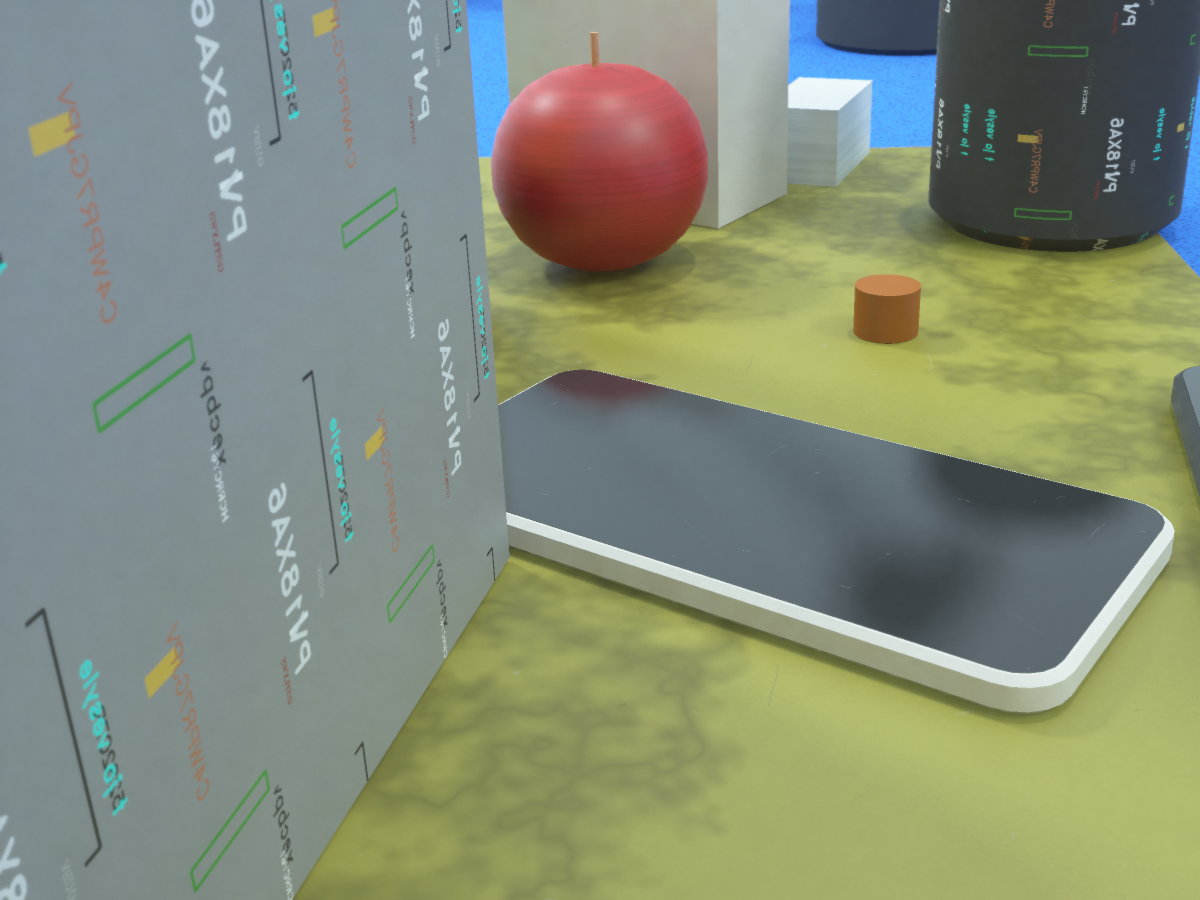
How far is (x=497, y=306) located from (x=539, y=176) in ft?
0.135

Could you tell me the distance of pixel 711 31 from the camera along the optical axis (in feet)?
1.571

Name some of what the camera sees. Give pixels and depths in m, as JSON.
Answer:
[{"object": "phone", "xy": [829, 536], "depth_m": 0.292}]

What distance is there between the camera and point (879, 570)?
0.917ft

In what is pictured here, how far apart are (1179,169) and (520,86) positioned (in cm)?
22.9

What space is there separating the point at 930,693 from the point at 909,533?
0.044 metres

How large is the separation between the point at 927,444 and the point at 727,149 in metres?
0.186

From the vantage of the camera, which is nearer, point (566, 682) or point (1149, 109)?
point (566, 682)

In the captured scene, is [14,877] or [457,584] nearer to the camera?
[14,877]

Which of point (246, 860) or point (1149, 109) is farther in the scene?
point (1149, 109)

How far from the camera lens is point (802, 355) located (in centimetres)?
40.1

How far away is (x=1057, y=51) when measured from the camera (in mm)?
440

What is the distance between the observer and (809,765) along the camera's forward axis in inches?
9.46

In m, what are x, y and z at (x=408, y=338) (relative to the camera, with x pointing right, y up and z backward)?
(-0.032, 0.019, -0.242)

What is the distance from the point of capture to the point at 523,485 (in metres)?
0.318

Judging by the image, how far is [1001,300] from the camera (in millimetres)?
433

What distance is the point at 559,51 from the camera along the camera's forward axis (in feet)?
1.697

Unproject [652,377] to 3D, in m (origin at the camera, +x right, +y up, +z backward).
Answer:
(0.014, 0.019, -0.391)
